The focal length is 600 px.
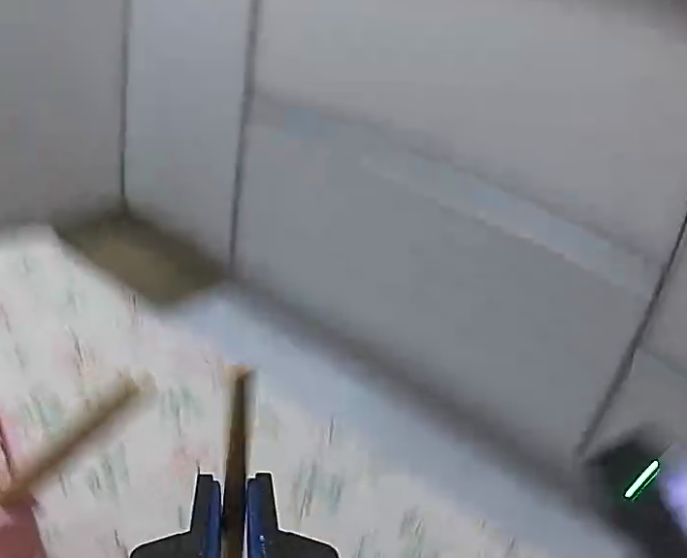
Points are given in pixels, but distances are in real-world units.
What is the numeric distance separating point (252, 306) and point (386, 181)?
1.353 ft

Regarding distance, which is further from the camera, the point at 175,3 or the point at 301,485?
the point at 175,3

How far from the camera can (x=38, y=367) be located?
1.388 feet

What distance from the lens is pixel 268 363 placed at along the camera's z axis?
3.282 feet

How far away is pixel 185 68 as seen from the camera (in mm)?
1078

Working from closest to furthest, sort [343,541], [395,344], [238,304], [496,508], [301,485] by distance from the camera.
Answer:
1. [343,541]
2. [301,485]
3. [496,508]
4. [395,344]
5. [238,304]

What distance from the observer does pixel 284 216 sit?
1.035 metres

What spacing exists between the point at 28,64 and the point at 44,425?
0.882 m

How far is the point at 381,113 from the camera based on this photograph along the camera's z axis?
851 mm

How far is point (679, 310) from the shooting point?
0.652 meters

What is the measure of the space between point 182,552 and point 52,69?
1.168m

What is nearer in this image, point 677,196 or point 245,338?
point 677,196

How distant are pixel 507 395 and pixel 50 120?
3.205 feet

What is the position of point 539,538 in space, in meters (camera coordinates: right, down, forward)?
(0.289, 0.351, 0.759)

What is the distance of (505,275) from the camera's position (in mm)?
804

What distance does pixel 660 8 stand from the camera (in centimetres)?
56.2

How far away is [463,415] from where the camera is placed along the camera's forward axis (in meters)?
0.933

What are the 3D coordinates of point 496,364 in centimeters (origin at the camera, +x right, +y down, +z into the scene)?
(22.5, 11.9, 85.0)

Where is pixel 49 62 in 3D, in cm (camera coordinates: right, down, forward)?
(-54.7, -43.7, 100.7)

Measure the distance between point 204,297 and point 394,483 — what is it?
0.827m

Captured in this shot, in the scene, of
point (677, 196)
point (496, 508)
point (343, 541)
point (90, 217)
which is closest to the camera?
point (343, 541)

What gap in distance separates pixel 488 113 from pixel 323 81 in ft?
0.911

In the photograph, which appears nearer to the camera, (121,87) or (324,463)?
(324,463)
